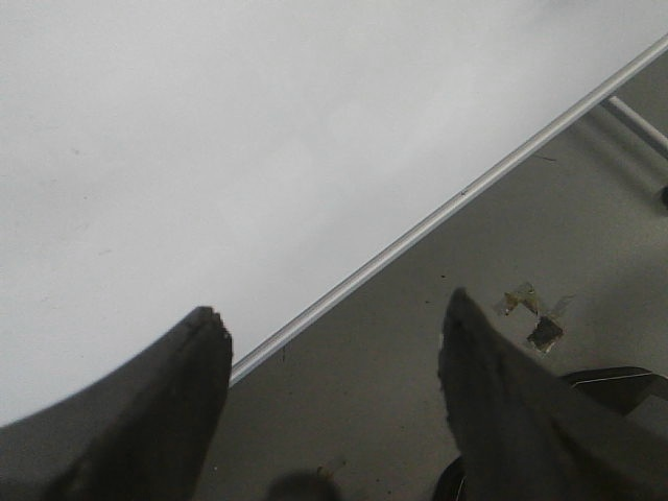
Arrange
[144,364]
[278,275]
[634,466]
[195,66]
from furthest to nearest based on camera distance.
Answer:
[278,275], [195,66], [144,364], [634,466]

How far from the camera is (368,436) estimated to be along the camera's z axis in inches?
41.38

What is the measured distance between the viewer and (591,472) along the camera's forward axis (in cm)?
6.6

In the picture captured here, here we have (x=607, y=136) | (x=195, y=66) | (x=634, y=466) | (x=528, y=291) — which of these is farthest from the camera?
(x=607, y=136)

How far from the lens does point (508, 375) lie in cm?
8.7

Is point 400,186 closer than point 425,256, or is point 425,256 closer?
point 400,186

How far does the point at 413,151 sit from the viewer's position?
16.54 inches

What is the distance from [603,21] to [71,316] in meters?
0.488

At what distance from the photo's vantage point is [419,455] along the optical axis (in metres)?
1.028

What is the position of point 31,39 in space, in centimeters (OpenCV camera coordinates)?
(-15.5, -9.6, 26.4)

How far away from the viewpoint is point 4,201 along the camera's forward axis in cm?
29.1

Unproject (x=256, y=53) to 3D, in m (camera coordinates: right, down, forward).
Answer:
(-0.049, -0.109, 0.322)

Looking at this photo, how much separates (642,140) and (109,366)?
1256 mm

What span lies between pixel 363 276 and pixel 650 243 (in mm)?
955

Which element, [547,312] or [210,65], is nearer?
[210,65]

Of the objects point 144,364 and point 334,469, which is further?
point 334,469

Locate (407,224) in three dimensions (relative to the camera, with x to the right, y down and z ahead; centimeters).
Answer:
(6.5, -0.2, 45.8)

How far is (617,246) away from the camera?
3.749ft

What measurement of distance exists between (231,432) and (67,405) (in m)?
1.102

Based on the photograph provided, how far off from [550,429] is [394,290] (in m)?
1.094

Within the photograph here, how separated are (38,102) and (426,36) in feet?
0.841

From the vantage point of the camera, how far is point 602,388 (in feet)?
3.022

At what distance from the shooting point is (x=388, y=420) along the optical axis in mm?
1059
